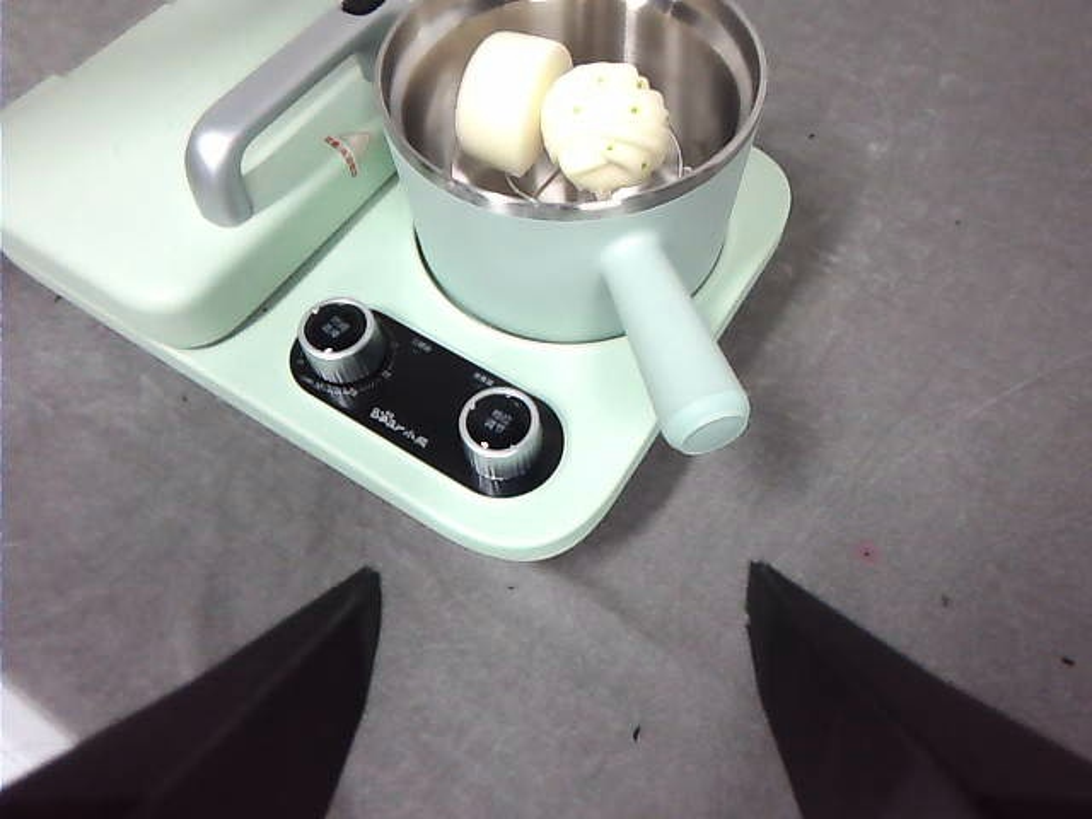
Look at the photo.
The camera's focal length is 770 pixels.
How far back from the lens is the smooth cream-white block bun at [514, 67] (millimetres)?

329

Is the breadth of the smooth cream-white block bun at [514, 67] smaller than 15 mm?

no

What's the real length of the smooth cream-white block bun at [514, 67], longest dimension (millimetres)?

56

